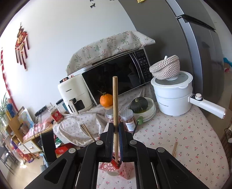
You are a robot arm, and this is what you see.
Between the box at 124,170 and the white cooker at 172,95, the distance is 34.6 cm.
From the viewpoint of this photo, the long wooden stick at 115,107 is 12.7 cm away.
The distance between the camera and point 77,129 comes out to 64.1 cm.
